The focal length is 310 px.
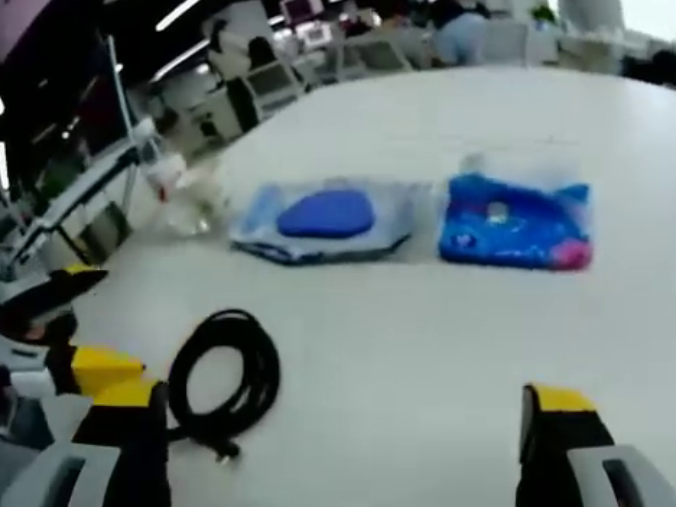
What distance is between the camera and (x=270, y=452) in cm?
15.8

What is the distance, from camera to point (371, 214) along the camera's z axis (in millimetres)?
289

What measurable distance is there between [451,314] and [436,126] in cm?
36.1

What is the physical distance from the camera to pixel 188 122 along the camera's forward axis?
4.307 m

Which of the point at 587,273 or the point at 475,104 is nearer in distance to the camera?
the point at 587,273

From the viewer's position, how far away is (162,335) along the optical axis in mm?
266

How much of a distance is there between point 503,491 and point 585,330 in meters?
0.116

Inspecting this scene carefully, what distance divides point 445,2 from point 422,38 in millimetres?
330

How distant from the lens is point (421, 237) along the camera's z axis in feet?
0.870

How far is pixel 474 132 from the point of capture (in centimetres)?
39.8

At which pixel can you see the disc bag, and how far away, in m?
[325, 218], 0.307 m

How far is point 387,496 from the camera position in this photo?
4.83 inches

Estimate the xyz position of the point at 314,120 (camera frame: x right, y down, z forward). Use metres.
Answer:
(-0.055, -0.309, 0.665)

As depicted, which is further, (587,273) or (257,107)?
(257,107)

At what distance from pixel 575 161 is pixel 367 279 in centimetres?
30.2

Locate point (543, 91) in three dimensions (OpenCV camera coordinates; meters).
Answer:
(0.444, -0.349, 0.483)

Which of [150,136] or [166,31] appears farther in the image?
[166,31]

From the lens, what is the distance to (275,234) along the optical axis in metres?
0.324

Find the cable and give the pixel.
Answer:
[224,377]

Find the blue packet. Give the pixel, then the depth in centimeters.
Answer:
[516,223], 22.2 centimeters
